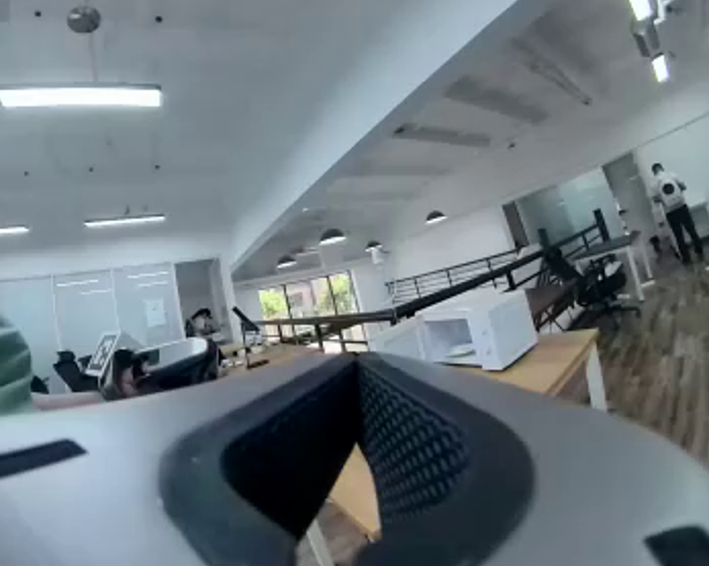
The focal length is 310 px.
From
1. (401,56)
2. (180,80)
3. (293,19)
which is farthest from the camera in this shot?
(180,80)

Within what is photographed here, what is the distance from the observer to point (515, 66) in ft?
10.839

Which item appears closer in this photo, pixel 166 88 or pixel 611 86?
pixel 166 88

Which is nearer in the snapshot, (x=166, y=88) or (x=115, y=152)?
(x=166, y=88)

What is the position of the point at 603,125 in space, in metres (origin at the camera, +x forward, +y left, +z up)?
(4.451, -4.892, 2.779)

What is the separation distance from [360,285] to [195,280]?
3.755 m

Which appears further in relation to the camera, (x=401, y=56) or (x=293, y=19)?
(x=293, y=19)

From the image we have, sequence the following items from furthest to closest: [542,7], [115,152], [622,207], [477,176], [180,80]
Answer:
[477,176] > [622,207] > [115,152] > [180,80] > [542,7]

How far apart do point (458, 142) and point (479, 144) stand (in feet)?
2.359

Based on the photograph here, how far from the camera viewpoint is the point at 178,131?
3392 mm

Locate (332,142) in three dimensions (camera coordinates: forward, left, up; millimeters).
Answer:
(2147, 175, 1047)

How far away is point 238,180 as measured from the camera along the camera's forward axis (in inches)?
183.82

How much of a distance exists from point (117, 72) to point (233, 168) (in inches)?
104.64

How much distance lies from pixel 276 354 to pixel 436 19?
9.382 feet

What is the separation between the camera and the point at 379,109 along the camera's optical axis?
1.653 metres

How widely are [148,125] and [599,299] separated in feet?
18.216

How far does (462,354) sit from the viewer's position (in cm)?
137.1

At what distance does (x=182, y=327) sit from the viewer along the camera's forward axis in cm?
513.1

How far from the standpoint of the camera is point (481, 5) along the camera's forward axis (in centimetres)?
94.2

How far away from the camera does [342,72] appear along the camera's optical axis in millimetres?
1867

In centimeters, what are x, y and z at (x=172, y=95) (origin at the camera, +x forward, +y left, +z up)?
(266.1, 202.0, 192.9)

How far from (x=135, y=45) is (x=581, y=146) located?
7.314 m

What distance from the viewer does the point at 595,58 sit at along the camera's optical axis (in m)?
3.024
